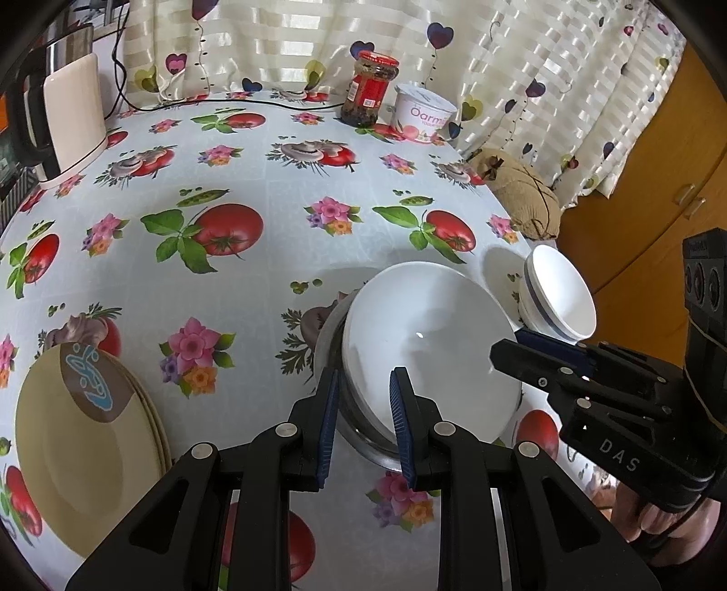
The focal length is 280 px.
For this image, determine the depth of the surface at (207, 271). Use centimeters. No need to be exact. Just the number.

20

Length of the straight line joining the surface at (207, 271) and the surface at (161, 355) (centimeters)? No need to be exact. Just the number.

8

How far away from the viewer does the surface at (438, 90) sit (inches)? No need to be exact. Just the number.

17

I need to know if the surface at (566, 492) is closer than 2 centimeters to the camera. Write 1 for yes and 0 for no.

0

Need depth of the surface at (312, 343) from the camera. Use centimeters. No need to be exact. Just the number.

20

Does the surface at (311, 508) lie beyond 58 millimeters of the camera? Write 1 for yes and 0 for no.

1

